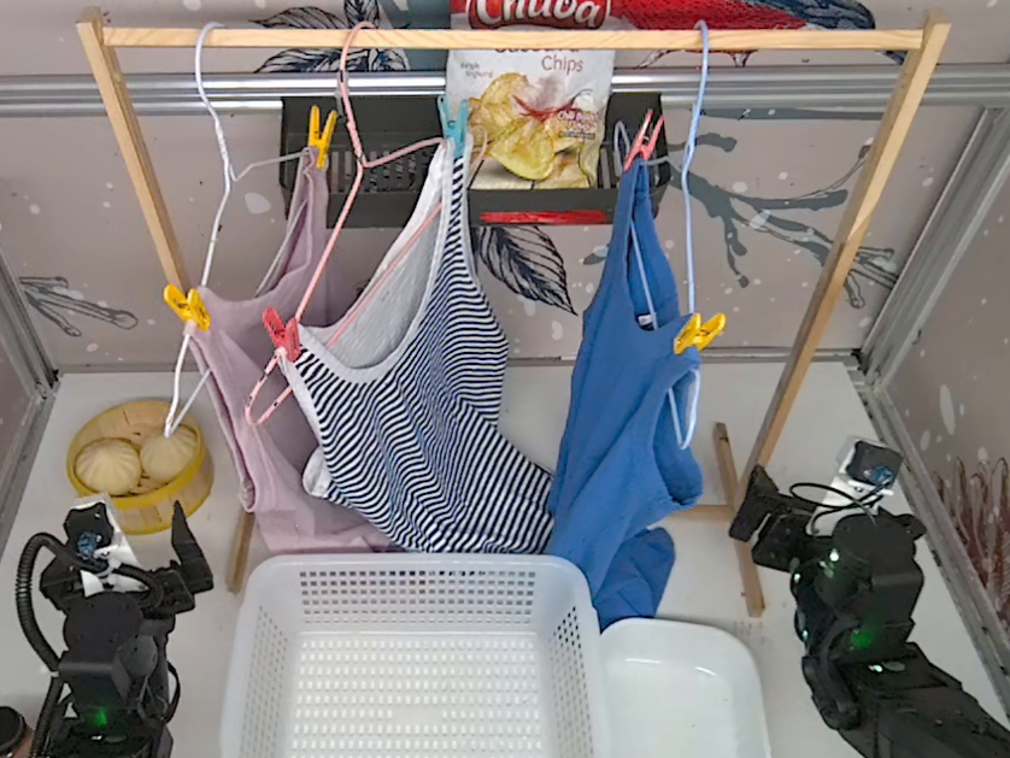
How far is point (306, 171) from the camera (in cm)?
83.7
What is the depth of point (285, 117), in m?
0.91
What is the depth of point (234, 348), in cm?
72.9
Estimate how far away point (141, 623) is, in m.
0.66
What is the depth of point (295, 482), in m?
0.87
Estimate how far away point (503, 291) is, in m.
1.22
